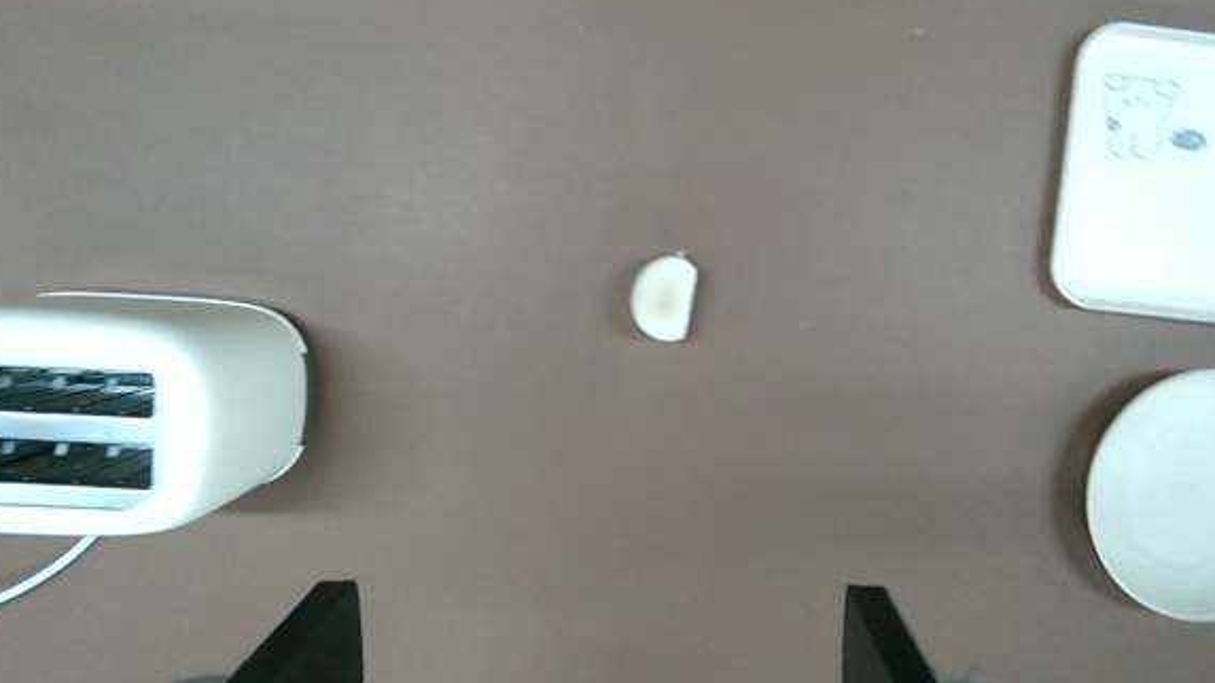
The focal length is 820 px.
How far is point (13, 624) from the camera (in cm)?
61.9
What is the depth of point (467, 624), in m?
0.637
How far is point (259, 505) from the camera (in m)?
0.624
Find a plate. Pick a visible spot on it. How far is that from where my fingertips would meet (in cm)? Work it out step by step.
Where the fingertips would meet: pixel (601, 633), depth ≈ 16.4 cm
Plate: pixel (1205, 499), depth ≈ 66.0 cm
Ahead = object depth − fingertip depth = 66.0 − 16.4 = 49.6 cm
Right of the fingertips ≈ 45.8 cm
Down from the fingertips ≈ 8.1 cm
Distance = √(ahead² + right² + down²) = √(49.6² + 45.8² + 8.1²) = 68.0 cm
